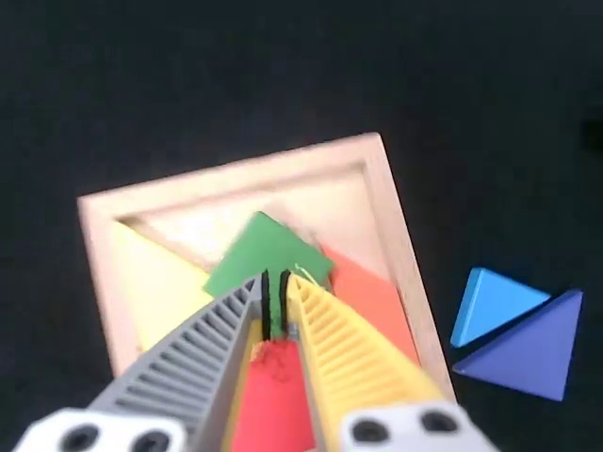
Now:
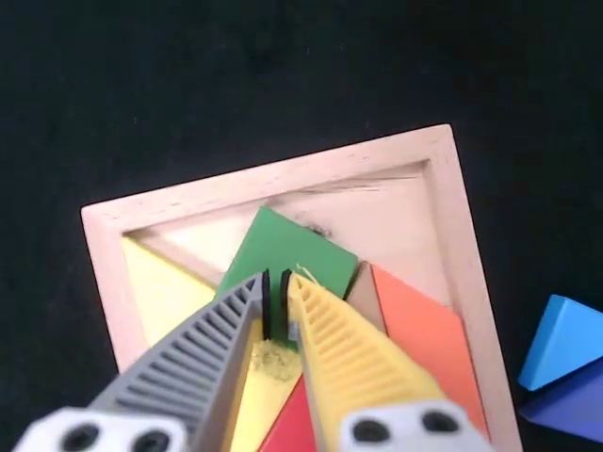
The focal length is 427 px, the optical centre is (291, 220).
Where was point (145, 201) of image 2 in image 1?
[133, 195]
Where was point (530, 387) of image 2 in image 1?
[458, 345]
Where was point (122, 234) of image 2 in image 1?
[116, 220]
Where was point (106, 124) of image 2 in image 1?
[101, 134]
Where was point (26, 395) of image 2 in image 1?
[24, 365]
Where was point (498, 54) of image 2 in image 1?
[415, 82]
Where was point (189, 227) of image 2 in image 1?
[170, 217]
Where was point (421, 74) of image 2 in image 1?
[356, 97]
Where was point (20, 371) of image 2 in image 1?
[19, 343]
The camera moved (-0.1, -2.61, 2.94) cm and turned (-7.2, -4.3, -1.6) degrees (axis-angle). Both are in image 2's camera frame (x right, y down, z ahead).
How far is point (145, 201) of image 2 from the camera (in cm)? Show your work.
In image 1: (133, 195)
Lens distortion: small
With the camera's turn undone = (133, 195) rotated by (7.2, 4.3, 1.6) degrees = (168, 138)
Disparity in y = 138 − 201 = -63 px
Pixels from centre = 138 − 220 = -82 px
Depth = (focal length × move down − pixels from centre × move ahead) ÷ disparity = (427 × (-2.61) − (-82) × 2.94) ÷ (-63) = (-1114.47 − (-241.08)) ÷ (-63) = -873.39 ÷ (-63) = 13.9 cm
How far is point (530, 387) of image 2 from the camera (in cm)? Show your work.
In image 1: (458, 345)
Lens distortion: small
With the camera's turn undone = (458, 345) rotated by (7.2, 4.3, 1.6) degrees = (488, 297)
Disparity in y = 297 − 387 = -90 px
Pixels from centre = 297 − 220 = 77 px
Depth = (focal length × move down − pixels from centre × move ahead) ÷ disparity = (427 × (-2.61) − 77 × 2.94) ÷ (-90) = (-1114.47 − 226.38) ÷ (-90) = -1340.85 ÷ (-90) = 14.9 cm
